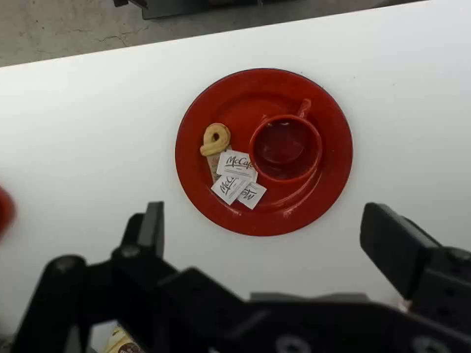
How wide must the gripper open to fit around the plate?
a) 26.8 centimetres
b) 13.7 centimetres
a) 26.8 centimetres
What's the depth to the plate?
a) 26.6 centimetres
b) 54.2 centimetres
b) 54.2 centimetres
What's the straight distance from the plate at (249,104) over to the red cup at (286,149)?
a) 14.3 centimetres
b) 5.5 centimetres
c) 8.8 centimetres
c) 8.8 centimetres
